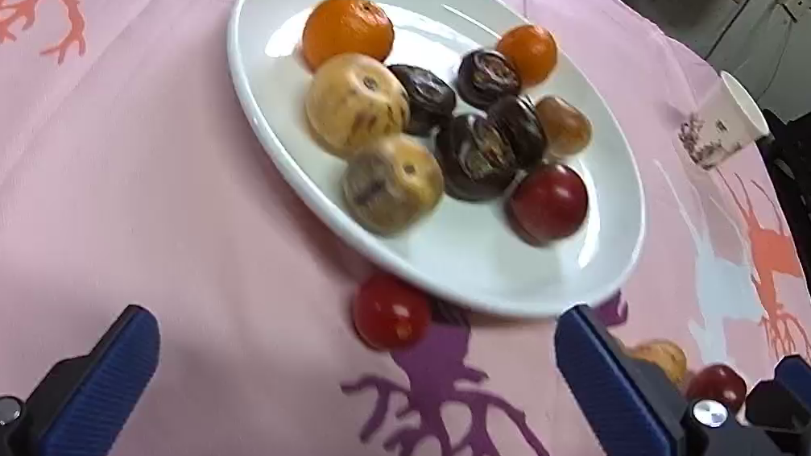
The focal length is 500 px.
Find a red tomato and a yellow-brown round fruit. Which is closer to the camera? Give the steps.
Red tomato: at (388, 312), depth ≈ 17.2 cm
Yellow-brown round fruit: at (357, 101), depth ≈ 20.3 cm
Comparison: 17.2 < 20.3
Closer to the camera: red tomato
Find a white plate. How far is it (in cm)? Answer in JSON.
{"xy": [465, 254], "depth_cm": 21.9}
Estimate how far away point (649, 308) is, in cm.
25.8
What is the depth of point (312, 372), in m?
0.17
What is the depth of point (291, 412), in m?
0.16
